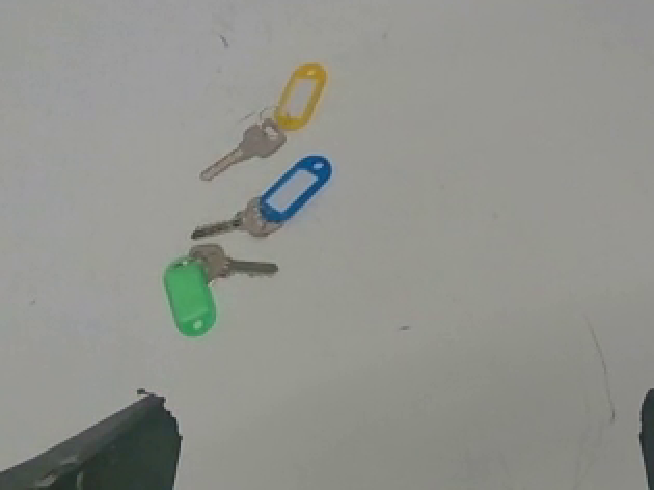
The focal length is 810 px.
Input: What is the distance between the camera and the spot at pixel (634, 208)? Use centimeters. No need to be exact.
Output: Roughly 39cm.
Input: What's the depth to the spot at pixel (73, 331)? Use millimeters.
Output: Roughly 446mm.
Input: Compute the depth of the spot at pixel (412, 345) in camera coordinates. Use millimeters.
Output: Roughly 387mm.
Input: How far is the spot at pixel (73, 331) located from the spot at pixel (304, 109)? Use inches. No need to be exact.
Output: Roughly 7in.
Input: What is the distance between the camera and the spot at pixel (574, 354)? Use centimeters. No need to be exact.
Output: Roughly 36cm.
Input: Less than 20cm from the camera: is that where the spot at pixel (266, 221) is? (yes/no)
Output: No.
